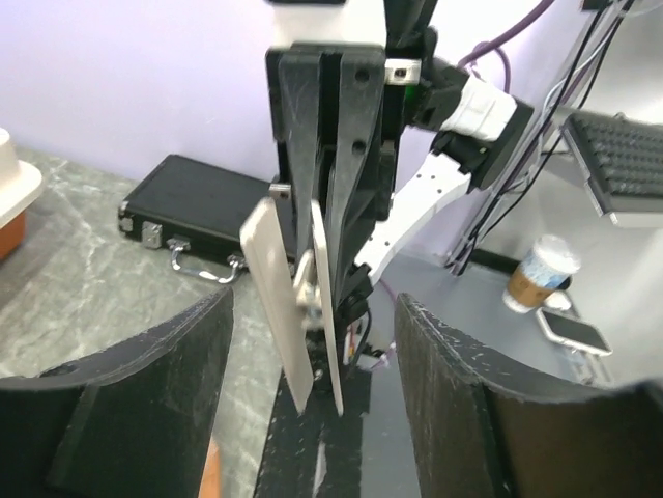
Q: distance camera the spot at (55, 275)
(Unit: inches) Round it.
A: 22 in
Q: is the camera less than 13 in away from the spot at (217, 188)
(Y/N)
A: N
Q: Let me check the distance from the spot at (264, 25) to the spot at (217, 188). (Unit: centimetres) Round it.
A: 28 cm
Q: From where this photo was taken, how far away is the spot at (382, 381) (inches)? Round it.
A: 23 in
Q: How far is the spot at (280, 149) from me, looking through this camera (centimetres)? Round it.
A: 24 cm
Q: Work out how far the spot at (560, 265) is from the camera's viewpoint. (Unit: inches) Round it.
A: 28 in
